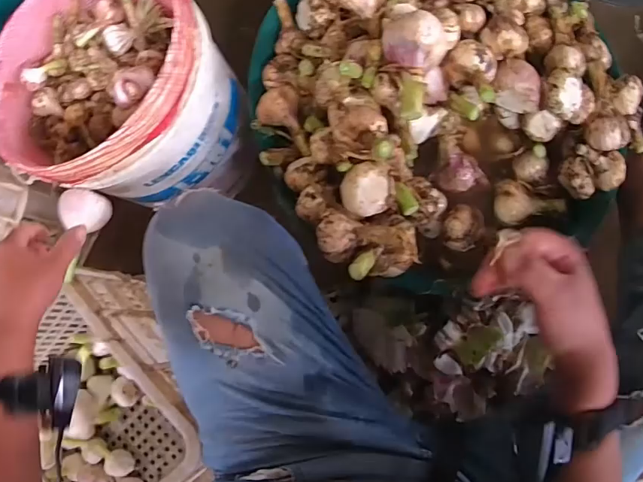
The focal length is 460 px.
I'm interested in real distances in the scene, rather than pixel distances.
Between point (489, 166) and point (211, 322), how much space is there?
42.5 centimetres

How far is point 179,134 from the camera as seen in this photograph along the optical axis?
0.501 m

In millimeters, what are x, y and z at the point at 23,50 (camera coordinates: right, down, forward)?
(-401, -264, 500)

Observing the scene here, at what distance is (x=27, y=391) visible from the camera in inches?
12.17

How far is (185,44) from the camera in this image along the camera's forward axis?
1.443ft

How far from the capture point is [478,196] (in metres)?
0.609

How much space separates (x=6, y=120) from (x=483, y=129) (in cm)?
65.2

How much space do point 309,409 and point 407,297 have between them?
10.66 inches

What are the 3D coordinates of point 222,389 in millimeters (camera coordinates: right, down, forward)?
(-88, 144, 425)

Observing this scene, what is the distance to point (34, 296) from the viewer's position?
0.338 m

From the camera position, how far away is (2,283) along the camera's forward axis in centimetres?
33.2

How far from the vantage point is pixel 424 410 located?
2.173ft

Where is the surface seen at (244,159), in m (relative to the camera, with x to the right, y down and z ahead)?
(-0.127, -0.135, 0.752)

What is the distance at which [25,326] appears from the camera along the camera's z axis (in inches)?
12.69

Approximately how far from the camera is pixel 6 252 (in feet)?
1.147
